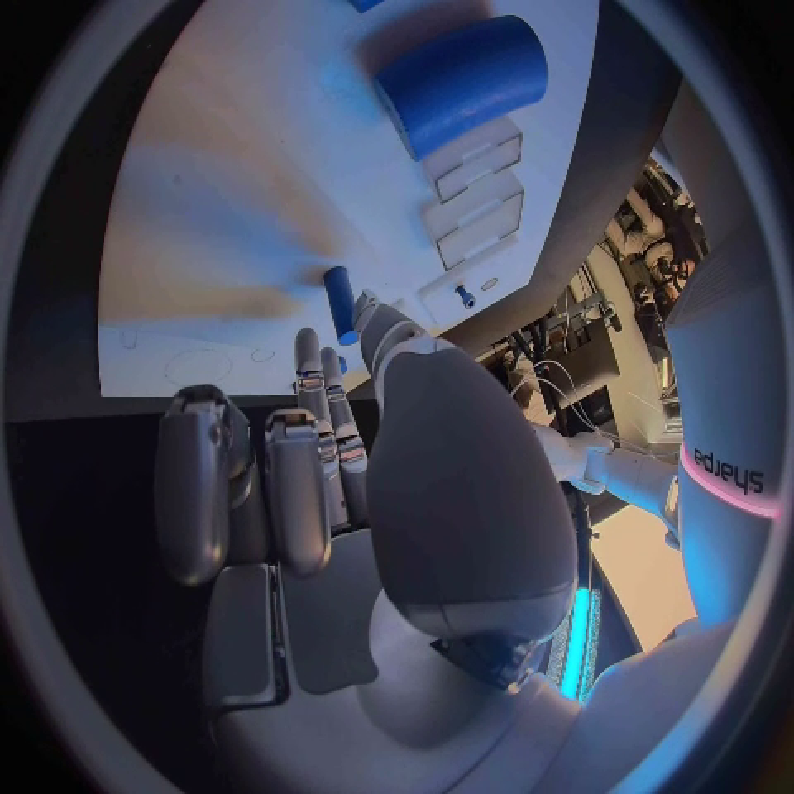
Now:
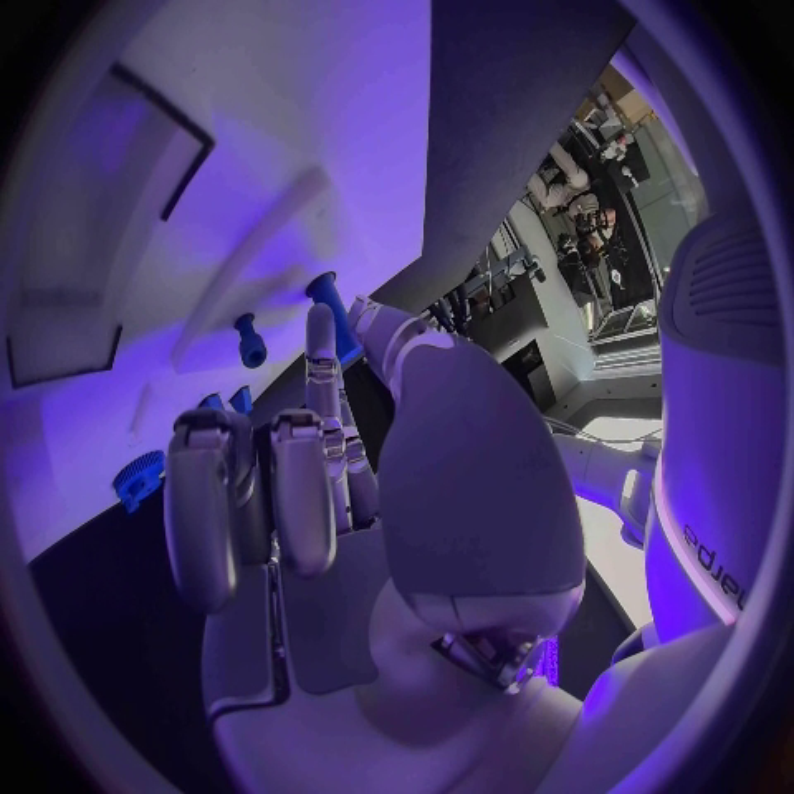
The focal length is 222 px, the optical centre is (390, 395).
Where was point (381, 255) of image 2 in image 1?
[512, 278]
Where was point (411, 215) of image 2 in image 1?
[531, 259]
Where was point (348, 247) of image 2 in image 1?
[505, 269]
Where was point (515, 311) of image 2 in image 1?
[589, 355]
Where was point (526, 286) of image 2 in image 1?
[601, 332]
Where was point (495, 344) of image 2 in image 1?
[567, 385]
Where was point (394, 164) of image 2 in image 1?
[533, 236]
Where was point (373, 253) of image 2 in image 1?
[510, 276]
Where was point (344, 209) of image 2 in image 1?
[512, 252]
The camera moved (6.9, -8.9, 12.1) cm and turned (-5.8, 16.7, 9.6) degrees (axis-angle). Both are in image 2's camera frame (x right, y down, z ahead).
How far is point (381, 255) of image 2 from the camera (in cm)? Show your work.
In image 1: (512, 278)
Lens distortion: too large to triangulate
Depth ~ 16.3 cm
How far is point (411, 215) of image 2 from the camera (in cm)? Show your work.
In image 1: (531, 259)
Lens distortion: too large to triangulate
Depth ~ 13.5 cm
